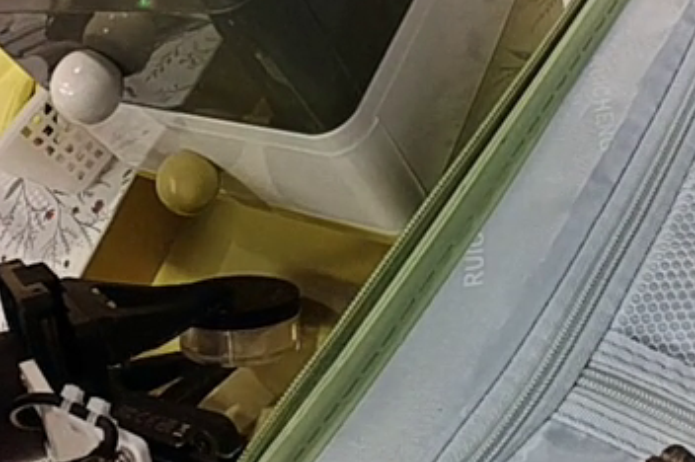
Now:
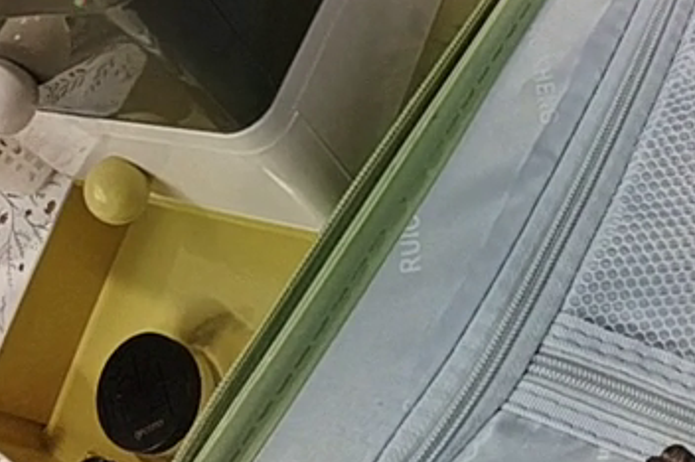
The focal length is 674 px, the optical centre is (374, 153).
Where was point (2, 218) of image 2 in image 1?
[49, 214]
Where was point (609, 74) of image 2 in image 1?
[663, 108]
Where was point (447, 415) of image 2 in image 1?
[500, 422]
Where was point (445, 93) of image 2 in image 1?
[512, 119]
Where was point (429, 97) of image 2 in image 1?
[497, 122]
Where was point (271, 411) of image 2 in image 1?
[335, 412]
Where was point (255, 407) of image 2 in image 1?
[321, 407]
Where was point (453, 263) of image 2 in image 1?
[512, 280]
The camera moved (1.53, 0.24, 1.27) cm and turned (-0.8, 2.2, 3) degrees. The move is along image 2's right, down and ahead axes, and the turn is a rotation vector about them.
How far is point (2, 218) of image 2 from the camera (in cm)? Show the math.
In image 1: (49, 214)
Lens distortion: too large to triangulate
Depth by eye ≈ 47.7 cm
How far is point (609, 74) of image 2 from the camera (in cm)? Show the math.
In image 1: (663, 108)
Lens distortion: too large to triangulate
Depth by eye ≈ 23.1 cm
